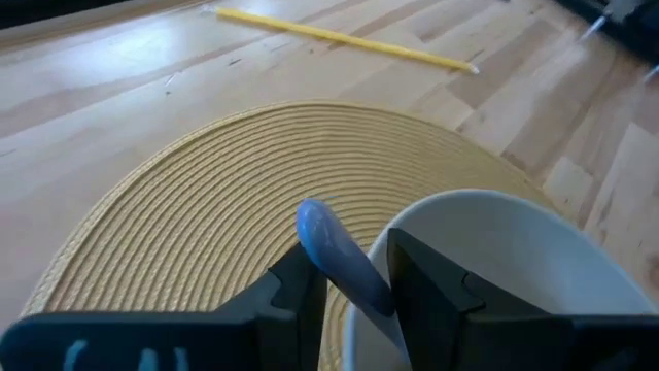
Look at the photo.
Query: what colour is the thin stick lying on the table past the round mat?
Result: Yellow with whitish ends
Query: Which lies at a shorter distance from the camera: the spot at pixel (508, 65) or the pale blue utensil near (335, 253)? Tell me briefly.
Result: The pale blue utensil near (335, 253), I think.
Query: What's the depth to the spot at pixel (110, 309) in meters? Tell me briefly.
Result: The depth is 0.178 m.
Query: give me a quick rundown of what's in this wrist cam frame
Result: A black gripper is holding a pale blue handle-like object at the rim of a white bowl or cup. Behind it is a round, tan woven placemat on a light wood table. A thin yellow stick lies further back, and part of something dark shows in the top right corner.
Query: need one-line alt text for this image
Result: A black gripper holds a pale blue handle against a white bowl or cup, with a round woven placemat on a wooden table.
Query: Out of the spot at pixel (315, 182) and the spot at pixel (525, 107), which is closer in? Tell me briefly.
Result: The spot at pixel (315, 182).
